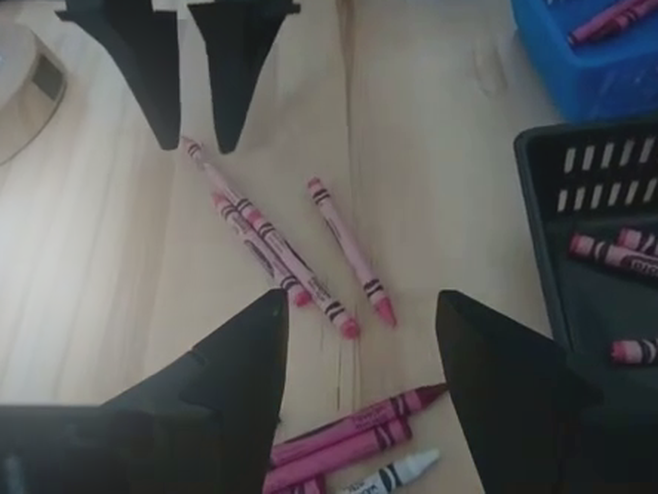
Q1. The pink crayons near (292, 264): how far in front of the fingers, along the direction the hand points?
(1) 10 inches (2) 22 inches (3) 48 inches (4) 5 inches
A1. 4

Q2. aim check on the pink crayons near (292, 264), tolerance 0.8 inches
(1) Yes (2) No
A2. 2

